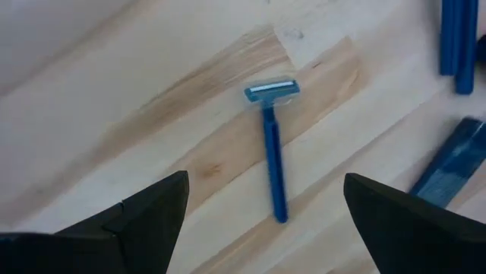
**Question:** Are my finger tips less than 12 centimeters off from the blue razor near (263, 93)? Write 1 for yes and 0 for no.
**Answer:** 1

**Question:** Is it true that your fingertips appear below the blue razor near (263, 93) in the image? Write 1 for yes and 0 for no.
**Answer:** 1

